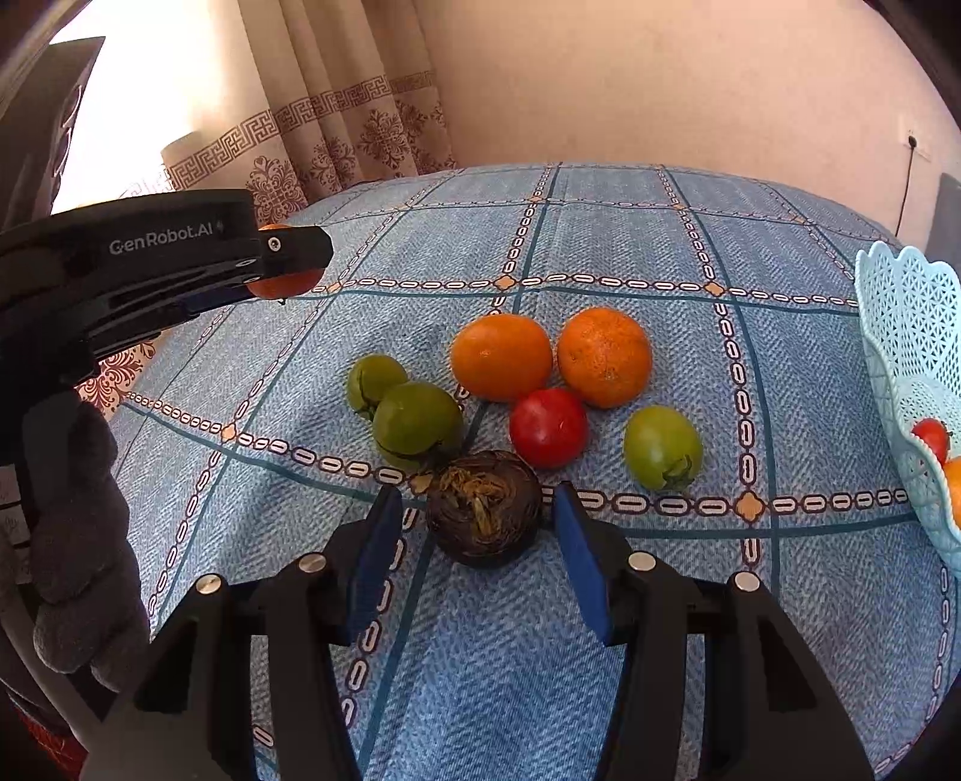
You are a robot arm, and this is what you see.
- Width across the dark brown wrinkled fruit seen at 485,508, please.
- 3.8 cm
- Tell me if the red fruit seen at 548,428 would slide into a 5.2 cm opening without touching the sides. (yes/no)
- yes
- Please report the distance between the lens and the red fruit seen at 548,428.
- 12.5 cm
